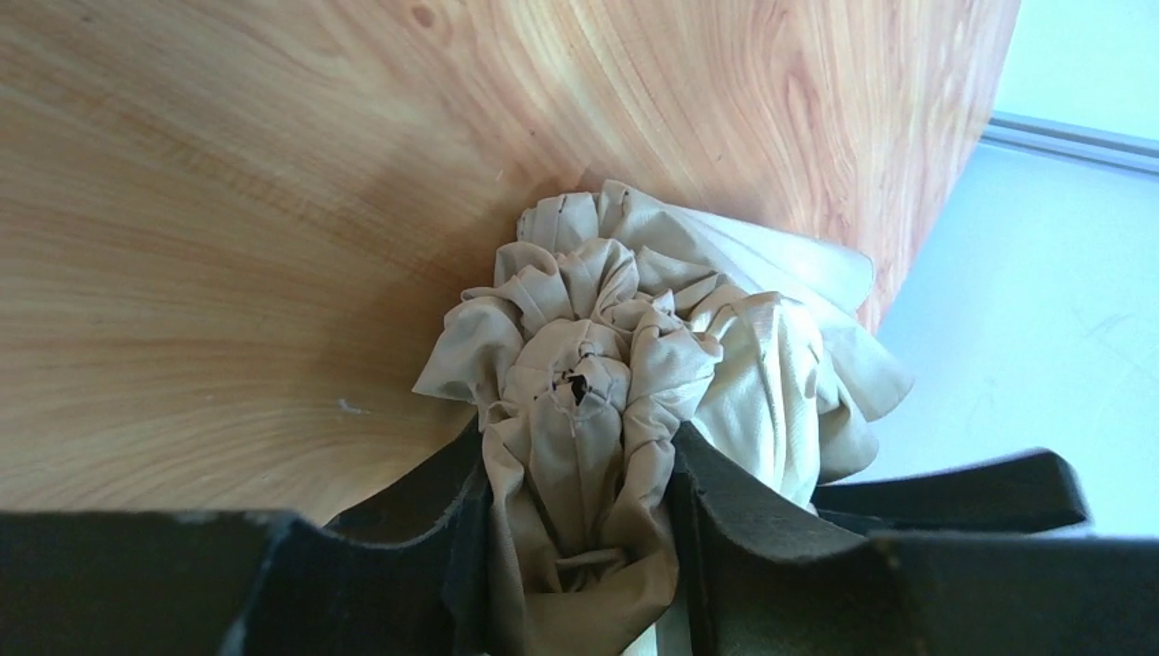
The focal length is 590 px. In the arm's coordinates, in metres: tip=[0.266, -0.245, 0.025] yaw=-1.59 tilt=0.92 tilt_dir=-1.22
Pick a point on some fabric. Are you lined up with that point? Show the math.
Fabric: pixel (641, 328)
Going straight down, the gripper lands at: (521, 367)
Offset right in the picture ≈ -0.003 m
Offset up in the picture ≈ 0.031 m
Picture right, in the arm's axes = (cos(yaw), sin(yaw)) = (cos(-1.59), sin(-1.59)) = (-0.019, -1.000)
Picture up, in the arm's axes = (-sin(yaw), cos(yaw)) = (1.000, -0.019)
Move = offset right × picture right + offset up × picture up = -0.003 × (-0.019, -1.000) + 0.031 × (1.000, -0.019) = (0.031, 0.002) m
Goal = tip + move = (0.266, -0.245) + (0.031, 0.002) = (0.297, -0.243) m
Length of the move = √(0.031² + 0.002²) = 0.031 m
Lined up (within 0.02 m)? 0.031 ≥ 0.02, so no
